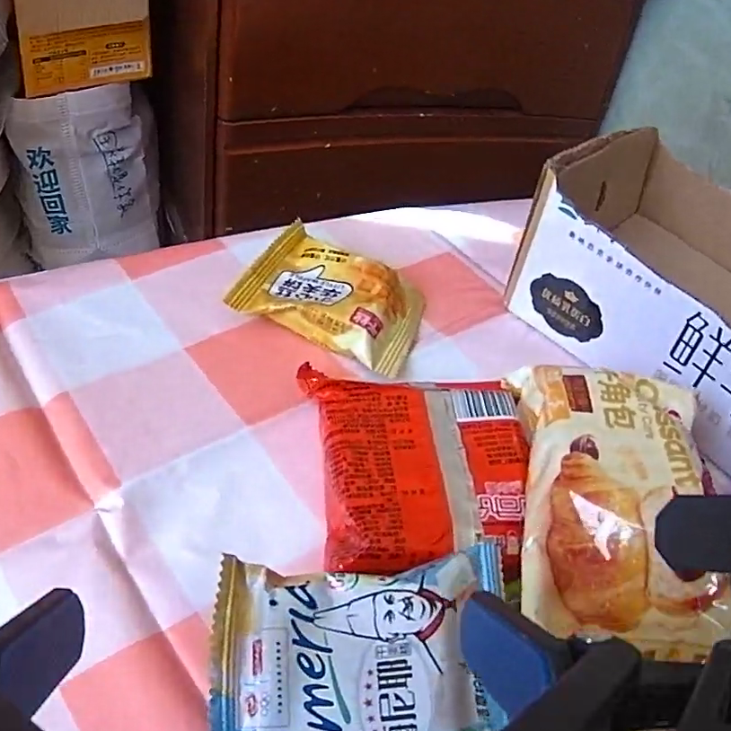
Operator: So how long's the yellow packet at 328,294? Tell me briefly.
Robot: Roughly 3.3in at its longest.
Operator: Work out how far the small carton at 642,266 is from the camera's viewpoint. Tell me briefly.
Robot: 10.1in, roughly.
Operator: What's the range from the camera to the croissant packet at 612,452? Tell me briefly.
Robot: Estimated at 7.8in.
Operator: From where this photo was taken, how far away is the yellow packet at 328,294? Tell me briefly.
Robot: The depth is 12.0in.
